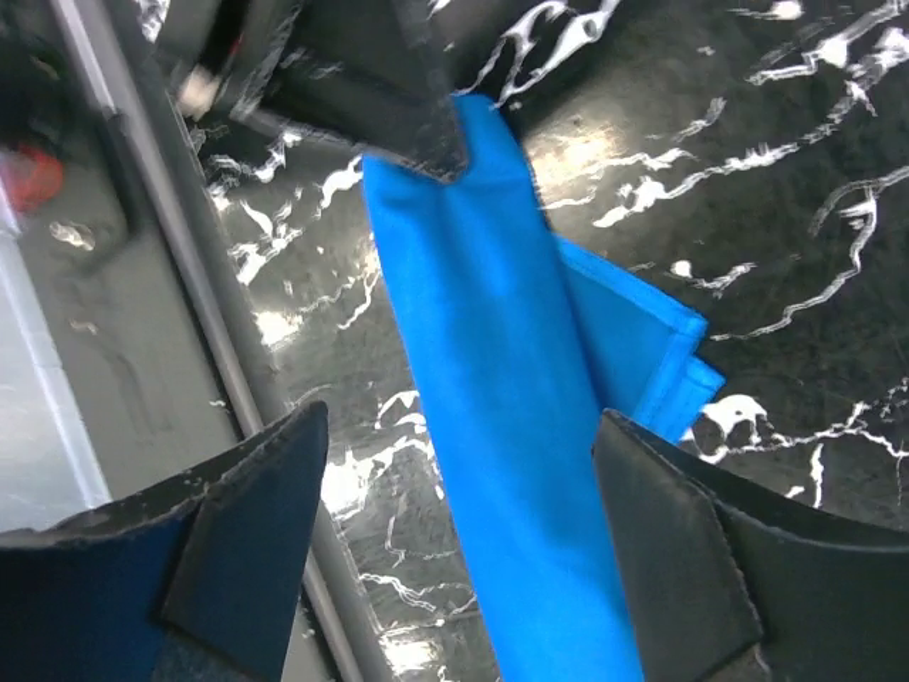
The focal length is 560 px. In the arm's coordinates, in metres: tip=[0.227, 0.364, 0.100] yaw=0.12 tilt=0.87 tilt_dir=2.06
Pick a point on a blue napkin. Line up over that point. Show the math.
Blue napkin: pixel (529, 334)
Where the gripper would land: (517, 388)
Gap right in the image ~ 0.002 m
Gap up in the image ~ 0.019 m
Image right, in the arm's axes = (cos(yaw), sin(yaw)) = (cos(0.12), sin(0.12)) = (0.993, 0.120)
Image up, in the arm's axes = (-sin(yaw), cos(yaw)) = (-0.120, 0.993)
Move = gap right * image right + gap up * image up = 0.002 * (0.993, 0.120) + 0.019 * (-0.120, 0.993) = (0.000, 0.019) m
New position = tip + move = (0.227, 0.364) + (0.000, 0.019) = (0.227, 0.383) m
Length of the move = sqrt(0.000**2 + 0.019**2) = 0.019 m
Lined up already (within 0.02 m)? 0.019 < 0.02, so yes
